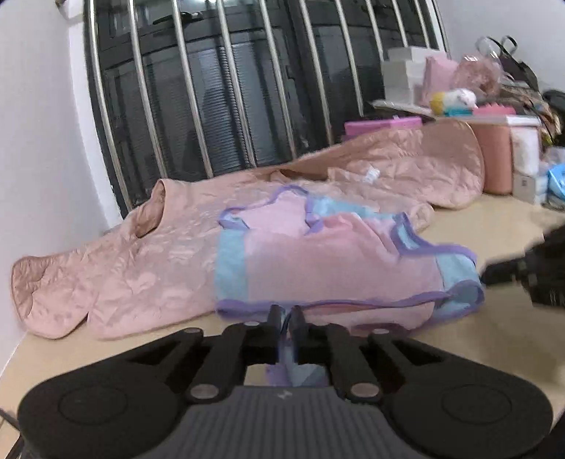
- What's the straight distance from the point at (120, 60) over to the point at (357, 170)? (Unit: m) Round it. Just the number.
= 0.83
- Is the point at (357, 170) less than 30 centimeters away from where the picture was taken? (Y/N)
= N
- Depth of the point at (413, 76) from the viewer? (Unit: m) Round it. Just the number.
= 0.67
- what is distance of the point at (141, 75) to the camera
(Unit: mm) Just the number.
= 631
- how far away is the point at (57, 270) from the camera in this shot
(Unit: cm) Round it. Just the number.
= 43
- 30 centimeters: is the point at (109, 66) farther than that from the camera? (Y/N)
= Y
